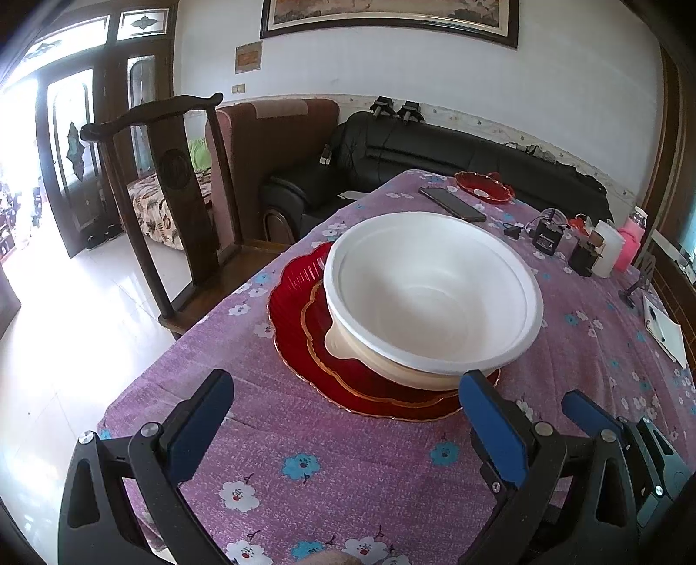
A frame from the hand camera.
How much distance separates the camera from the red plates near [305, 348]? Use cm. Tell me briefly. Somewhere near 19cm.
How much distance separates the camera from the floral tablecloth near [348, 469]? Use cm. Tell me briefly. Somewhere near 15cm.
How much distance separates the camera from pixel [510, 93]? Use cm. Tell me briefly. Somewhere near 108cm.
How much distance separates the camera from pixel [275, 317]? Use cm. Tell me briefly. Somewhere near 20cm.
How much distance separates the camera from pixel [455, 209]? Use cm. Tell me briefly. Somewhere near 49cm.
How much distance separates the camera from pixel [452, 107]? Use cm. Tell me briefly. Somewhere near 131cm.
